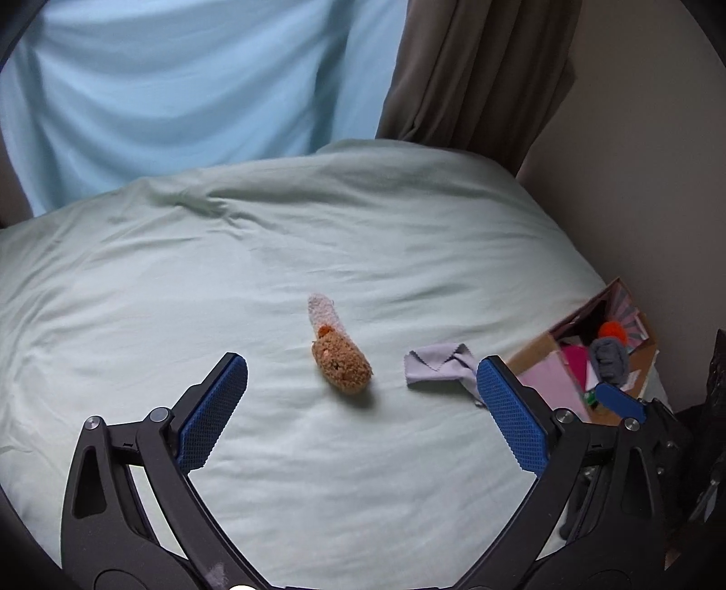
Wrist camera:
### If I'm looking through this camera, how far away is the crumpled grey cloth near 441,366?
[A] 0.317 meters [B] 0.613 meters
[A] 0.317 meters

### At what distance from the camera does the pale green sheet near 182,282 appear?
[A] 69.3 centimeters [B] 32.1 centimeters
[B] 32.1 centimeters

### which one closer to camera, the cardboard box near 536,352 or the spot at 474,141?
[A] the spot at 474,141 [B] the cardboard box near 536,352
[B] the cardboard box near 536,352

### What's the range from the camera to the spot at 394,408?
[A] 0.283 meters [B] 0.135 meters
[A] 0.283 meters

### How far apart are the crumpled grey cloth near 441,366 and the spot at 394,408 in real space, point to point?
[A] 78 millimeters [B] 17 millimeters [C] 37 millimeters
[A] 78 millimeters

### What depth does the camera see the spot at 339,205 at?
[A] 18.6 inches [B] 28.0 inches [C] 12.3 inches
[A] 18.6 inches

